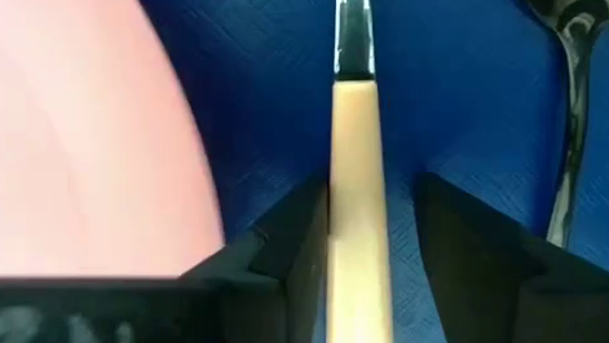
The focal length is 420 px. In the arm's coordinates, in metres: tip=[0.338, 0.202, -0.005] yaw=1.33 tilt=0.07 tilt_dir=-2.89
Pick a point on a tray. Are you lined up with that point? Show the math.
Tray: pixel (466, 77)
Going straight down, the gripper lands at: (376, 186)
Gap right in the picture ≈ 0.020 m
Gap up in the picture ≈ 0.030 m
Picture right, in the arm's axes = (cos(yaw), sin(yaw)) = (cos(1.33), sin(1.33)) = (0.238, 0.971)
Picture up, in the arm's axes = (-sin(yaw), cos(yaw)) = (-0.971, 0.238)
Move = gap right · picture right + gap up · picture up = 0.020 · (0.238, 0.971) + 0.030 · (-0.971, 0.238) = (-0.024, 0.027) m
Goal = tip + move = (0.338, 0.202) + (-0.024, 0.027) = (0.314, 0.229) m
Length of the move = √((-0.024)² + 0.027²) = 0.036 m
Lined up (within 0.02 m)? 0.036 ≥ 0.02, so no
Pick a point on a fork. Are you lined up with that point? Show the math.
Fork: pixel (356, 88)
Going straight down, the gripper lands at: (376, 186)
Gap right in the picture ≈ -0.005 m
Gap up in the picture ≈ 0.029 m
Picture right, in the arm's axes = (cos(yaw), sin(yaw)) = (cos(1.33), sin(1.33)) = (0.238, 0.971)
Picture up, in the arm's axes = (-sin(yaw), cos(yaw)) = (-0.971, 0.238)
Move = gap right · picture right + gap up · picture up = -0.005 · (0.238, 0.971) + 0.029 · (-0.971, 0.238) = (-0.029, 0.002) m
Goal = tip + move = (0.338, 0.202) + (-0.029, 0.002) = (0.309, 0.204) m
Length of the move = √((-0.029)² + 0.002²) = 0.029 m
Lined up (within 0.02 m)? 0.029 ≥ 0.02, so no
